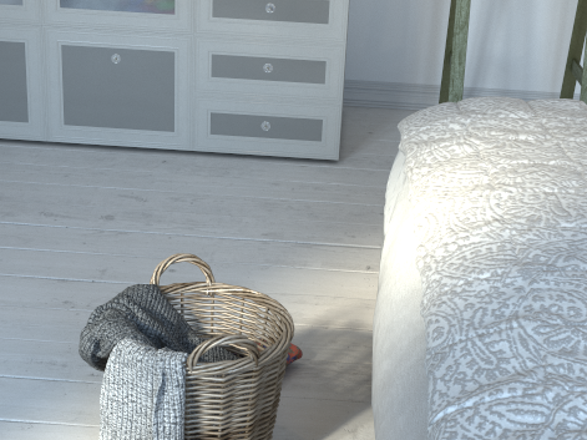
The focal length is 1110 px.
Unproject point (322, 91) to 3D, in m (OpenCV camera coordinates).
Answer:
(0.09, -0.41, 3.50)

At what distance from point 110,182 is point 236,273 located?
73 cm

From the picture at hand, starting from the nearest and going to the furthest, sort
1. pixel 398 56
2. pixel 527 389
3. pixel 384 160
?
pixel 527 389, pixel 384 160, pixel 398 56

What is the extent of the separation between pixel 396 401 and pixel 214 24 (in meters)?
2.29

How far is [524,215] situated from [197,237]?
1.52m

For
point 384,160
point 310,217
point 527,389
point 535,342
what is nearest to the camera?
point 527,389

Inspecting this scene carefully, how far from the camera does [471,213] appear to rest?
5.27ft

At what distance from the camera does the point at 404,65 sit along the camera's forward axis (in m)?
4.20

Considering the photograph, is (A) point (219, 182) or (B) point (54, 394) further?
(A) point (219, 182)

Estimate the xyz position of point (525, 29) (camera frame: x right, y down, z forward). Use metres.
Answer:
(0.87, -0.71, 4.12)

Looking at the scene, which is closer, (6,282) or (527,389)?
(527,389)

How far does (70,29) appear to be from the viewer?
137 inches

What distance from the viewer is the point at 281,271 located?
9.17 ft

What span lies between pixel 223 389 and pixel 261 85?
1.85 metres

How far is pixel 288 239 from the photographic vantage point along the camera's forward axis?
9.77 feet

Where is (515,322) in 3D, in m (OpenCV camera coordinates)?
(0.26, 0.12, 1.28)

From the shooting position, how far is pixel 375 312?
65.5 inches

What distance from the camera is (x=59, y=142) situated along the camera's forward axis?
365cm

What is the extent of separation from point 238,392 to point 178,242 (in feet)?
3.83

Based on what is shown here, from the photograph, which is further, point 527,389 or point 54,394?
point 54,394

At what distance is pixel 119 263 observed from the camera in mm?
2791

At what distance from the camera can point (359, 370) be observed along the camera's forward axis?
2343mm

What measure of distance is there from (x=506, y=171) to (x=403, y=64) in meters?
2.51
